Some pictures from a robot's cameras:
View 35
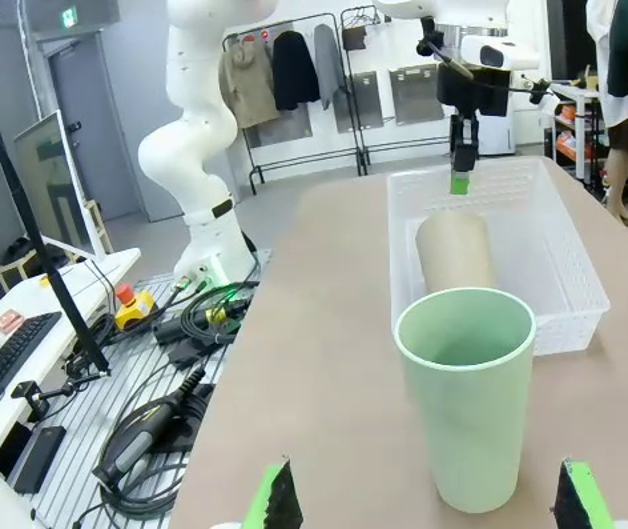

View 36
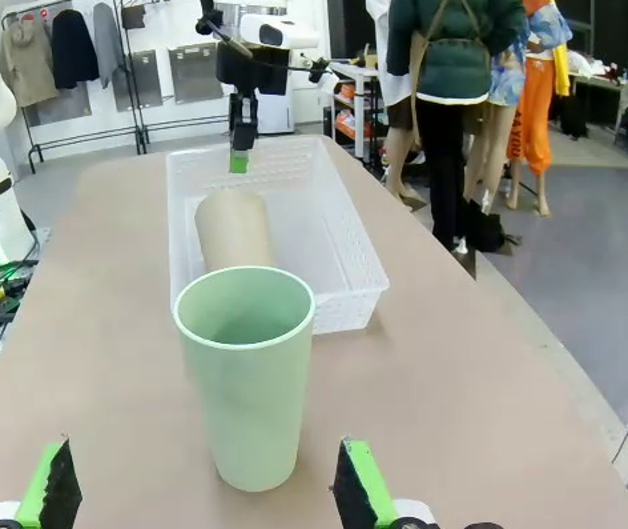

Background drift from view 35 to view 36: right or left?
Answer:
left
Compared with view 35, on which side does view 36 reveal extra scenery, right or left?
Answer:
right
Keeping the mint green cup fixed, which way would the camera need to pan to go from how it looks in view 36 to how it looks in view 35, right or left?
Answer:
left
